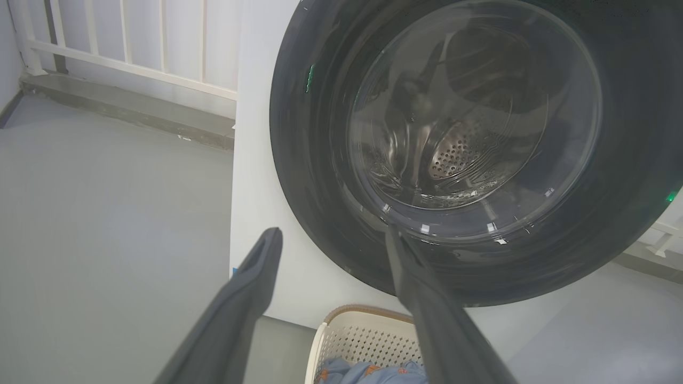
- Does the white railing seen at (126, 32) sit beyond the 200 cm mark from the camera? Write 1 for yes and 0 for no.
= 0
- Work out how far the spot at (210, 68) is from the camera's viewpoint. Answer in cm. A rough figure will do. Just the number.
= 118
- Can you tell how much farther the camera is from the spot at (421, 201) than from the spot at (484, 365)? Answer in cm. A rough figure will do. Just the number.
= 36
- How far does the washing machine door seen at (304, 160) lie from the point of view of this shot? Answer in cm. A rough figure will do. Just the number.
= 34
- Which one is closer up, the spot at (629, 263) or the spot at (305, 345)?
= spot at (305, 345)
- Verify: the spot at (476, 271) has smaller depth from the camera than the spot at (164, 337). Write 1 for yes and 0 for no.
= 1
